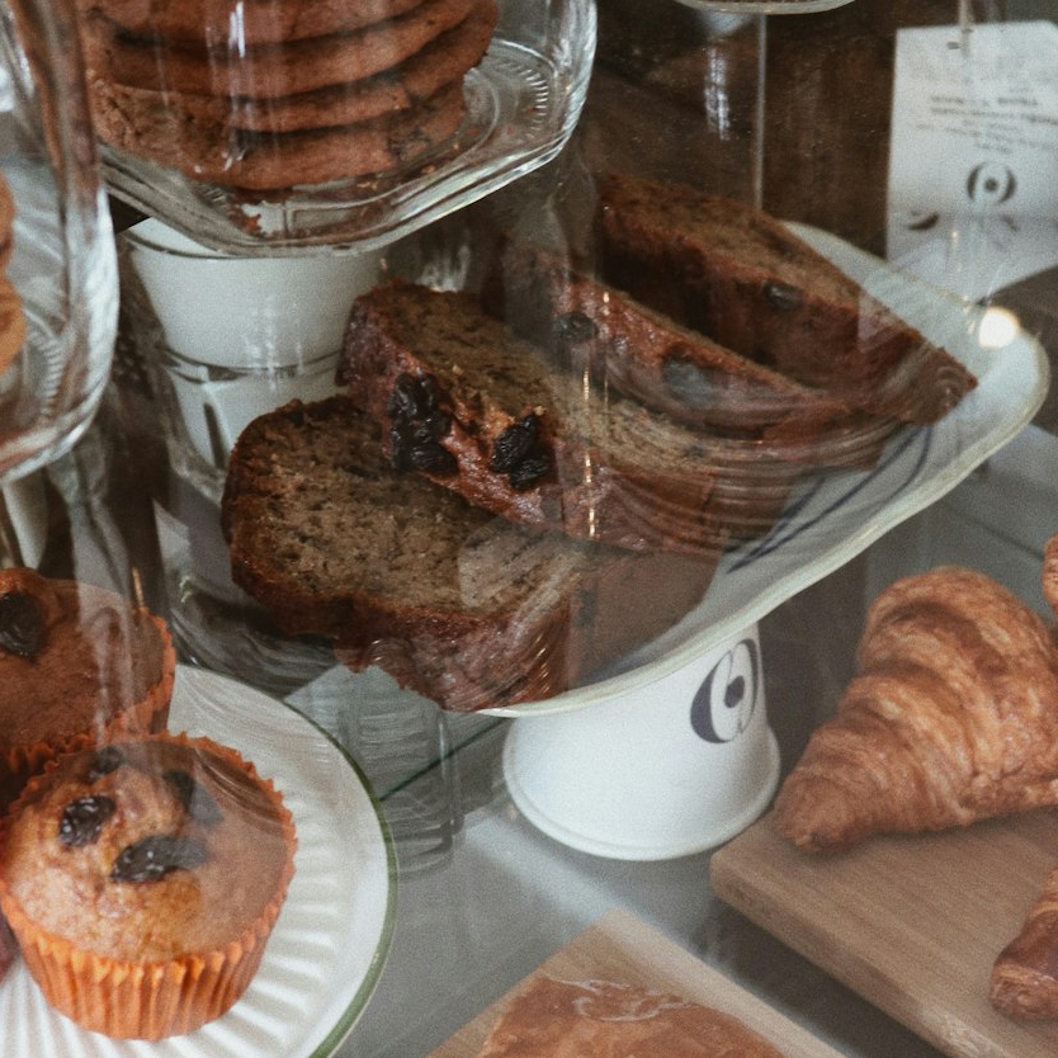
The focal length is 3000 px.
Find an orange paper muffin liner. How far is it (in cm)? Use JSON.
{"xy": [161, 981], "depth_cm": 65.5}
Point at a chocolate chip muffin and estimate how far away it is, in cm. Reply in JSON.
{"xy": [147, 883], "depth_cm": 66.3}
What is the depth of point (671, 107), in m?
0.91
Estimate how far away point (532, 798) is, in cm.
73.6
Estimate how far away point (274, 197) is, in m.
0.70
